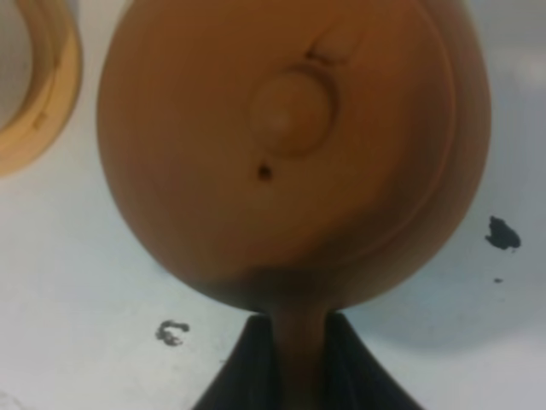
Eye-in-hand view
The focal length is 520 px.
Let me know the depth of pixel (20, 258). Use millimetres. I'd estimate 171 mm.
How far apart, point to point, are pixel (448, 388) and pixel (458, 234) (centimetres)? Roughly 4.9 cm in a straight line.
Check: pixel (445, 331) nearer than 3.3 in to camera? No
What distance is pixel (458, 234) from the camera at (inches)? The depth is 6.3 in.
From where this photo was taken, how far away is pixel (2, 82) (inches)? Roughly 5.6 in.
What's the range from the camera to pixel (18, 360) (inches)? It's roughly 6.8 in from the lens.
